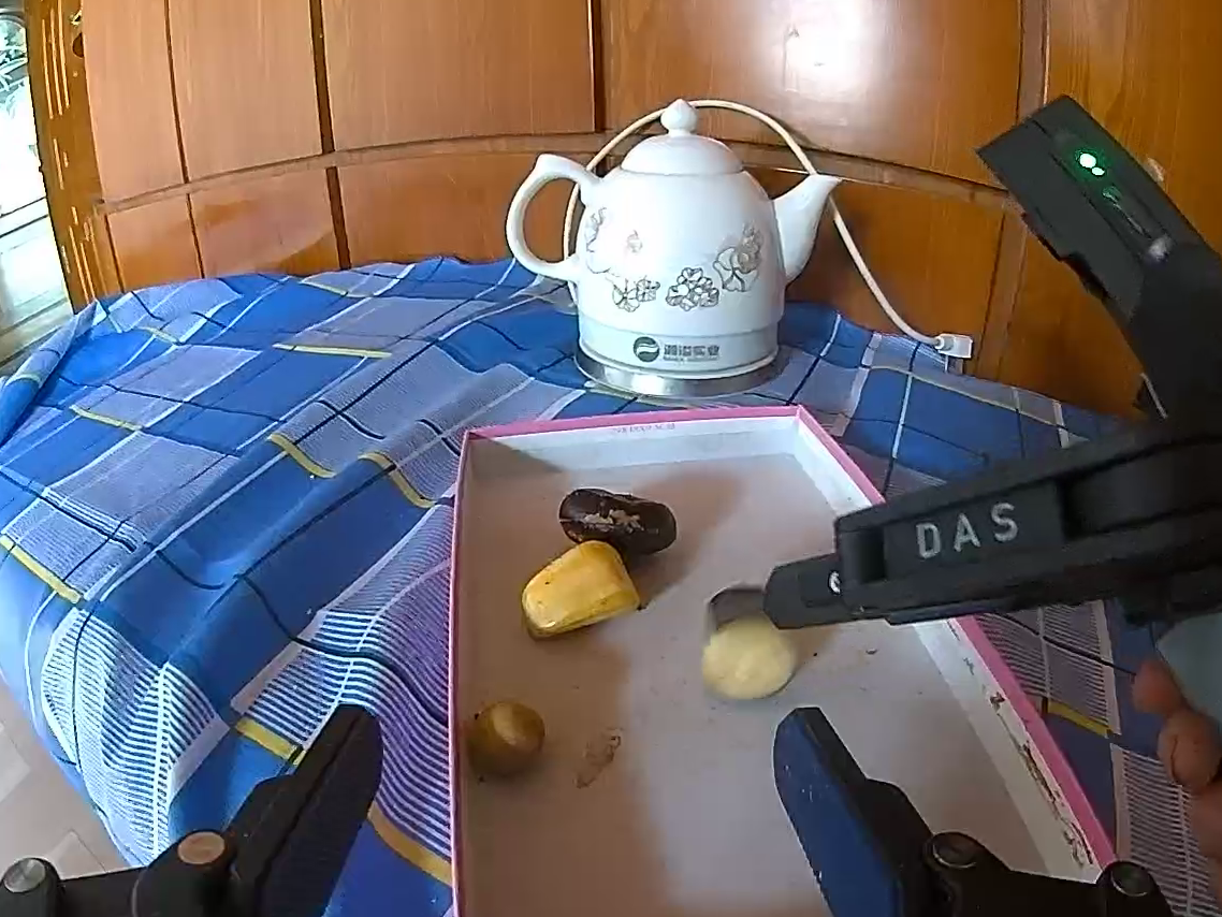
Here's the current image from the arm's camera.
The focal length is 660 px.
- What's the actual width across the yellow fruit located at column 583, row 585?
- 28 millimetres.
- I need to know which of the yellow fruit located at column 583, row 585 and the white kettle is farther from the camera.
- The white kettle.
- Guess the length of the yellow fruit located at column 583, row 585.
- 41 millimetres.
- Depth to the dark brown fruit located at column 637, row 527, please.
- 264 millimetres.
